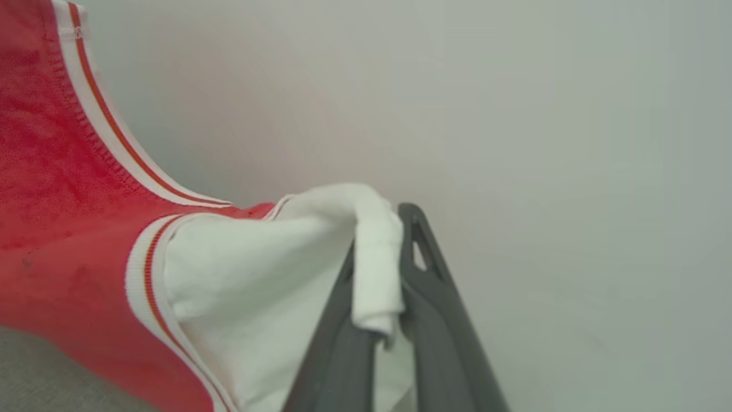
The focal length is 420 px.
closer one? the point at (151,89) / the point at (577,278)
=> point at (577,278)
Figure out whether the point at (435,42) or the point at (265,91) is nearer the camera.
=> point at (435,42)
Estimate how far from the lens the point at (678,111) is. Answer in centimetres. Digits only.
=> 27.1
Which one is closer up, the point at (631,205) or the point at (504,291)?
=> point at (631,205)
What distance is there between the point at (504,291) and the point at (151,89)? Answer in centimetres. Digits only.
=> 41.0
